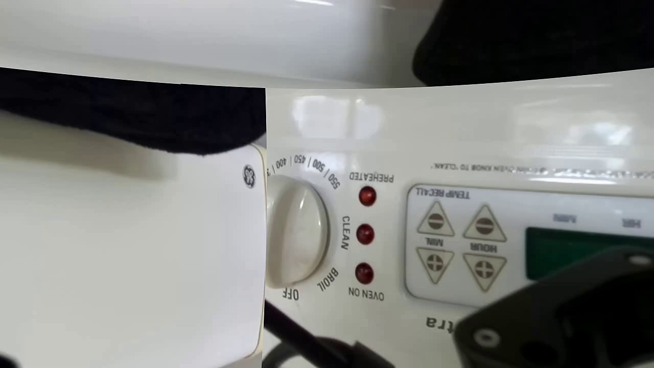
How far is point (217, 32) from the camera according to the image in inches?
9.72

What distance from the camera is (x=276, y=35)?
9.97 inches

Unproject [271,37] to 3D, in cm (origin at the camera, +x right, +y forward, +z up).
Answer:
(-4.0, 25.2, 10.0)

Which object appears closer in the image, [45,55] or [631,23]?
[631,23]

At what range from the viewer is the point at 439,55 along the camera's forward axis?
0.138 m

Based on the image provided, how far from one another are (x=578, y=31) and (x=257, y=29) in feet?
0.647

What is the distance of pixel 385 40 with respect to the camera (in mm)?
264

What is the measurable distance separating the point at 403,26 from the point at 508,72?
0.146 m

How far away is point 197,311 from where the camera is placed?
0.162 meters

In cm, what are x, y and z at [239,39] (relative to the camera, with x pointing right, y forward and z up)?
(-6.0, 24.9, 9.7)

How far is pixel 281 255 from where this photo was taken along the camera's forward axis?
0.494ft

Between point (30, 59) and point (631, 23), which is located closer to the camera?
point (631, 23)

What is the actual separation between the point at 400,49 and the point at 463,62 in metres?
0.136

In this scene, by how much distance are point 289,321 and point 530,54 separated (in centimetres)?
11.2

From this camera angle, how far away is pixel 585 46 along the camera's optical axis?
113 millimetres

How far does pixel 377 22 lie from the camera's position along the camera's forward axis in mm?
265
